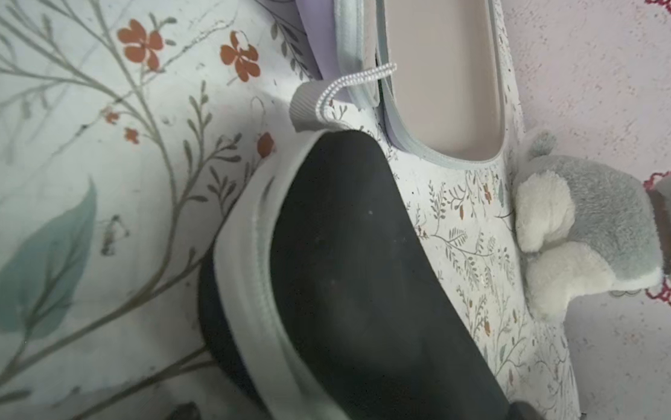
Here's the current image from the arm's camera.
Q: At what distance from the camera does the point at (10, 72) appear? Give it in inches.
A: 3.4 inches
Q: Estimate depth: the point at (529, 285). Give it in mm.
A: 397 millimeters
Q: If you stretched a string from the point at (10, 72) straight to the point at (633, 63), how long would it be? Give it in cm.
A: 67.6 centimeters
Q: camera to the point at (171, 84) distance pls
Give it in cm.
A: 11.3 centimeters
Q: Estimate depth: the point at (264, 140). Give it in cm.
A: 13.5 centimeters
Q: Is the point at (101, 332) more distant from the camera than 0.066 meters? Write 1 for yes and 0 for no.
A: 1
